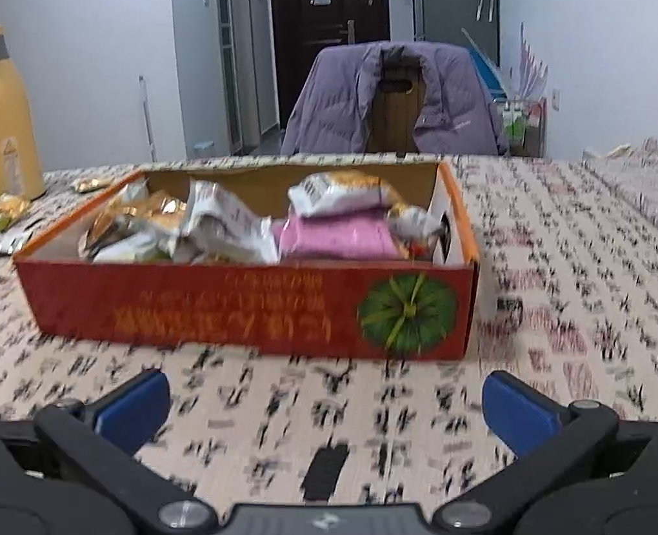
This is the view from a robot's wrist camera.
The camera is separated from the spot at pixel (165,8) by 2.43 m.
The spot at pixel (202,130) is at a depth of 3.08 m.
The distance from the camera to the spot at pixel (304,3) comes out to 4.24 m.
The spot at pixel (442,260) is at a depth of 0.37 m.
The distance from the spot at pixel (526,87) to the spot at pixel (202,130) is 2.07 m.
From where the picture was taken, the spot at pixel (96,312) is about 0.31 m away.
